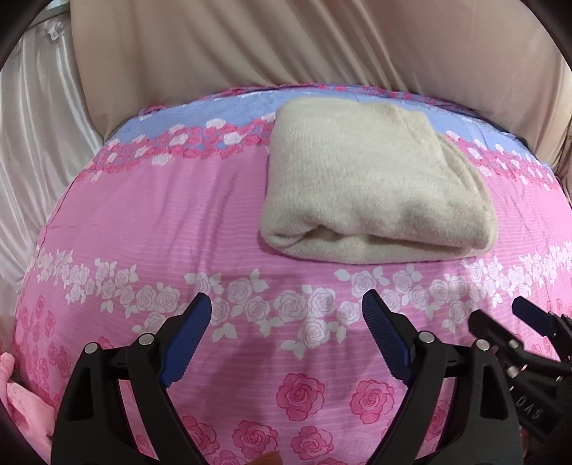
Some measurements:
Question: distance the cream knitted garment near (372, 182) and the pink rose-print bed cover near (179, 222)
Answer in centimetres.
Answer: ~19.3 centimeters

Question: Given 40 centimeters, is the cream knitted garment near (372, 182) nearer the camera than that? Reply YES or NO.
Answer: YES

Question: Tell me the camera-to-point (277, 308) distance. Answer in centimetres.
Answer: ~16.7 centimeters

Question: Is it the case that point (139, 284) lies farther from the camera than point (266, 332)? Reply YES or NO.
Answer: YES

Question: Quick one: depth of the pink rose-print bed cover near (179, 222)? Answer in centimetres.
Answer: ~21.9 centimeters

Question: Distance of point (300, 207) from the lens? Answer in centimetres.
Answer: ~14.8 centimeters

